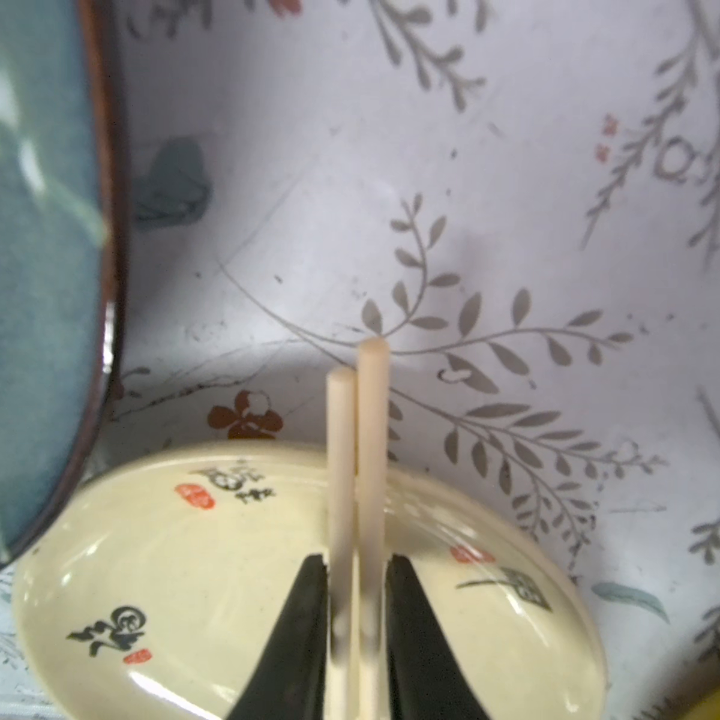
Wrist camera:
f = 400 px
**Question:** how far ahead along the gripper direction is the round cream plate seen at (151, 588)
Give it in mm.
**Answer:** 12 mm.

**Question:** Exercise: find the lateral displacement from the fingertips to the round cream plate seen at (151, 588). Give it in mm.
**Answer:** Left: 60 mm.

